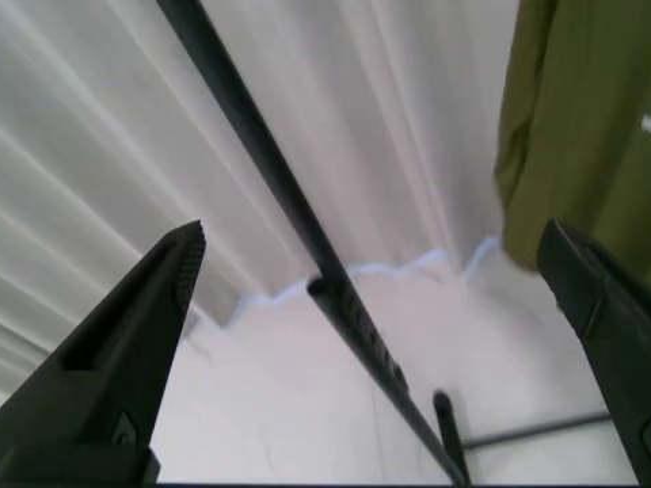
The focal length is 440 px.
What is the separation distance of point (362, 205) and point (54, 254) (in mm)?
831

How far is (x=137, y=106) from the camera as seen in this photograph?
93.3cm

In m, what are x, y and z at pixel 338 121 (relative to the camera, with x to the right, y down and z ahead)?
(0.031, -0.275, 0.986)

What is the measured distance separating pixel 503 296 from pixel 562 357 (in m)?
0.212

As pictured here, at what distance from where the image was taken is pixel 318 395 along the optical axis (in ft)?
3.877

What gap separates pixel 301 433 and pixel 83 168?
0.843 metres

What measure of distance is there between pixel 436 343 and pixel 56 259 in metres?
1.059

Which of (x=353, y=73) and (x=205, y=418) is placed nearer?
(x=353, y=73)

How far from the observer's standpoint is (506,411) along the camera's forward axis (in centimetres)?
97.0

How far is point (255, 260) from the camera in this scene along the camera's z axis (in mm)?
1307

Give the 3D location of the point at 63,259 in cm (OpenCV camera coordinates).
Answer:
(-71.1, 4.3, 120.7)

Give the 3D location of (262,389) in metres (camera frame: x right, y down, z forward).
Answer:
(-0.178, 0.417, 1.260)

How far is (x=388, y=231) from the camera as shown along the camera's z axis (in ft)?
4.014

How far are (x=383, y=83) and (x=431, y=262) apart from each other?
580 mm

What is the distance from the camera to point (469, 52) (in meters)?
0.910

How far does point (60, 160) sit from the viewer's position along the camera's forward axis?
102.4cm

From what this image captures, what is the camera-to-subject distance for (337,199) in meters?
1.179

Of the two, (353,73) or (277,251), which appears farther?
(277,251)

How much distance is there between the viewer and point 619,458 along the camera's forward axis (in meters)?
0.833

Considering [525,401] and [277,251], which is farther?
[277,251]

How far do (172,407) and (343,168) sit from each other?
88.5cm
